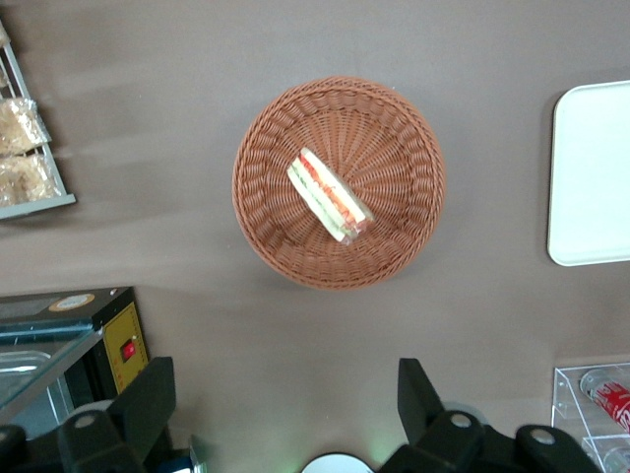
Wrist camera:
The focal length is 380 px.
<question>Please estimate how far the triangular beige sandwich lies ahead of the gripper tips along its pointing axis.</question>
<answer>338 millimeters</answer>
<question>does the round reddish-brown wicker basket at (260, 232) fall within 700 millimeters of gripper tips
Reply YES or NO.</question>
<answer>YES</answer>
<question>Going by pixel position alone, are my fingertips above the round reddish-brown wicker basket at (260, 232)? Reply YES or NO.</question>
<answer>NO</answer>
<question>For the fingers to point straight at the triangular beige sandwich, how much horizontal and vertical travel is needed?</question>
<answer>right: 27 millimeters and up: 57 millimeters</answer>
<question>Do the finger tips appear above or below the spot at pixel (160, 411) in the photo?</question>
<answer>above</answer>
